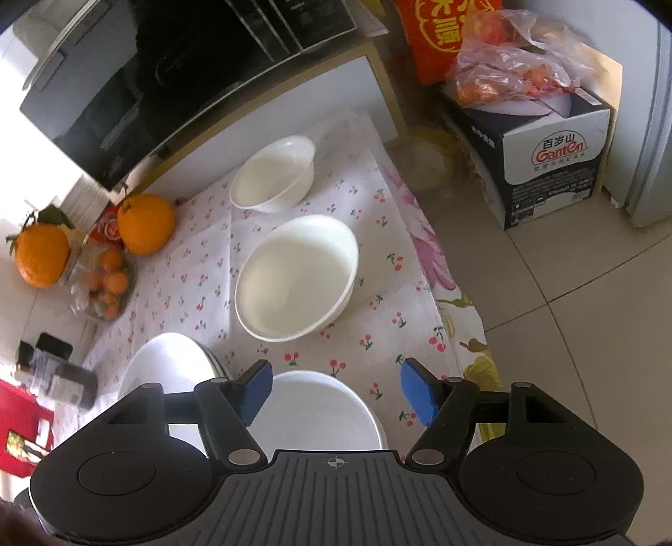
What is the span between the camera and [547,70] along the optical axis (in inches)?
11.39

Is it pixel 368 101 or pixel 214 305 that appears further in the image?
pixel 368 101

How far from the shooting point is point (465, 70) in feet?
1.270

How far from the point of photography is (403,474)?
0.052m

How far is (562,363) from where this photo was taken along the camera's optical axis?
1.342 ft

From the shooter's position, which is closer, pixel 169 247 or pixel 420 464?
pixel 420 464

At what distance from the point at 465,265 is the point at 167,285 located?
0.512m

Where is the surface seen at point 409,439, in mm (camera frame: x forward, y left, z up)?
(189, -48, -102)

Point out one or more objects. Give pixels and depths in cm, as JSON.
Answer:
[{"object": "black appliance", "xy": [167, 76], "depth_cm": 28.6}, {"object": "cardboard box", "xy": [546, 152], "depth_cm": 38.6}]

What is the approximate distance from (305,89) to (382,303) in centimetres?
34.0

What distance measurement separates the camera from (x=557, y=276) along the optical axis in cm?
46.9

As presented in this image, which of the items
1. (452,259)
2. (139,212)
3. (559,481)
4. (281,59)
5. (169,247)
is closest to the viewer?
(559,481)

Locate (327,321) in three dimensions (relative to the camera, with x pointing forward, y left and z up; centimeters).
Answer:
(22.5, 0.7, -2.3)

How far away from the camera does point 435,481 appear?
0.049 metres

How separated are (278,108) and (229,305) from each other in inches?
11.70

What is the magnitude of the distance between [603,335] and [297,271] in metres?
0.511

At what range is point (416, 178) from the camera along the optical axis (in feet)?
1.979

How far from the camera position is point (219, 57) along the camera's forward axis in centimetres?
28.7
